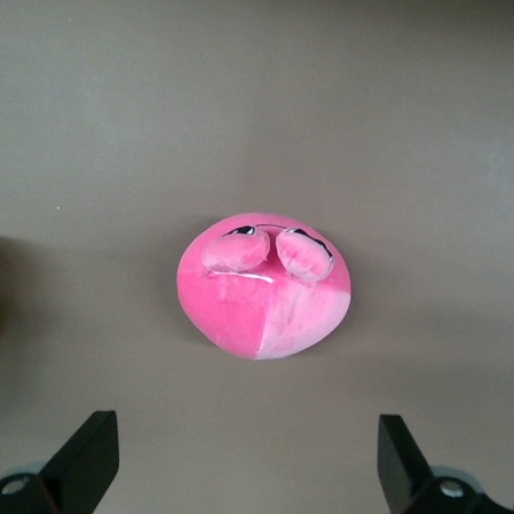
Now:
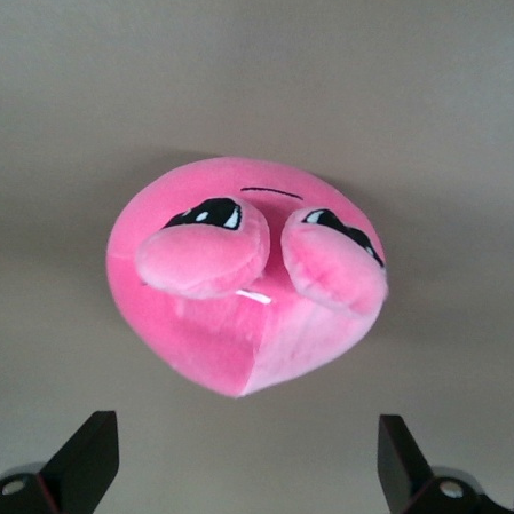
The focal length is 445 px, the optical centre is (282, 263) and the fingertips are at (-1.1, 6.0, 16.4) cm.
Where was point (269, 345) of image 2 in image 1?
[273, 308]
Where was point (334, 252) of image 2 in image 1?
[301, 242]
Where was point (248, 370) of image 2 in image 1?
[263, 325]
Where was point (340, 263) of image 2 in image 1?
[304, 247]
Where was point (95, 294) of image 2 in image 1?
[163, 315]
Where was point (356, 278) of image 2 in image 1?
[312, 254]
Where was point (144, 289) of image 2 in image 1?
[202, 284]
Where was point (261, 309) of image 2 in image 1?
[268, 286]
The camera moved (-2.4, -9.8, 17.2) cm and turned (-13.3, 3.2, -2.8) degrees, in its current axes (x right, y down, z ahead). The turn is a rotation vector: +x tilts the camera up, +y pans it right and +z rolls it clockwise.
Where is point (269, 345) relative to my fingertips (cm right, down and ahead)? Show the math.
Match in image 1: (273, 308)
Lens distortion: small
Without the rotation = (273, 308) rotated by (13.3, -3.2, 2.8) degrees = (248, 203)
Shift in y = 203 − 345 = -142 px
Pixels from centre = 203 − 263 = -60 px
Depth = (focal length × move down − pixels from centre × move ahead) / shift = (445 × (-9.8) − (-60) × 17.2) / (-142) = (-4361 − (-1032)) / (-142) = -3329 / (-142) = 23.4 cm
Right of the camera = (x − centre x) × depth / focal length = (269 − 282) × 23.4 / 445 = -0.7 cm
Down from the camera = (y − centre y) × depth / focal length = (345 − 263) × 23.4 / 445 = 4.3 cm
From the fingertips = (right, down, depth) − fingertips = (-0.7, 4.3, 23.4) − (-1.1, 6.0, 16.4) = (0.4, -1.7, 7.0) cm
Would the fingertips close on that exact spot? no
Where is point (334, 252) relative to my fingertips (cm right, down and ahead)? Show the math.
Match in image 1: (301, 242)
Lens distortion: small
Without the rotation = (301, 242) rotated by (13.3, -3.2, 2.8) degrees = (280, 136)
Shift in y = 136 − 252 = -116 px
Pixels from centre = 136 − 263 = -127 px
Depth = (focal length × move down − pixels from centre × move ahead) / shift = (445 × (-9.8) − (-127) × 17.2) / (-116) = (-4361 − (-2184.4)) / (-116) = -2176.6 / (-116) = 18.8 cm
Right of the camera = (x − centre x) × depth / focal length = (334 − 282) × 18.8 / 445 = 2.2 cm
Down from the camera = (y − centre y) × depth / focal length = (252 − 263) × 18.8 / 445 = -0.5 cm
From the fingertips = (right, down, depth) − fingertips = (2.2, -0.5, 18.8) − (-1.1, 6.0, 16.4) = (3.3, -6.5, 2.4) cm
Would the fingertips close on that exact spot? no
